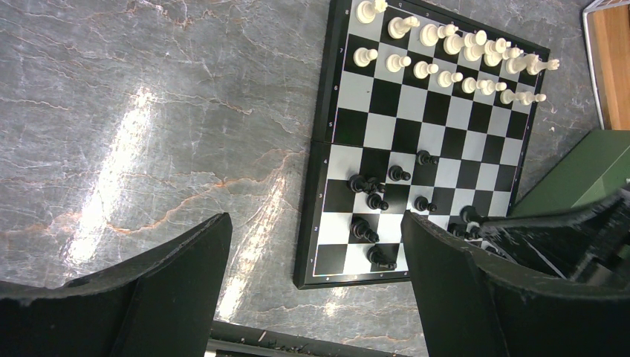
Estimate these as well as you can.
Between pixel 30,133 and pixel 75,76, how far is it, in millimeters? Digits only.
49
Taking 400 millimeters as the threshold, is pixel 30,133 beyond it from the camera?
No.
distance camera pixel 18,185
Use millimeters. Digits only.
222
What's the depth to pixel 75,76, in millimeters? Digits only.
222
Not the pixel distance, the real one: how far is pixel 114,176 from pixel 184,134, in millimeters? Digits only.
60
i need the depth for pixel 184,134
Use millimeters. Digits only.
257
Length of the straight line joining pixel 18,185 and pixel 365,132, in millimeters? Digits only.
269
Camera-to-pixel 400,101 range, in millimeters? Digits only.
309
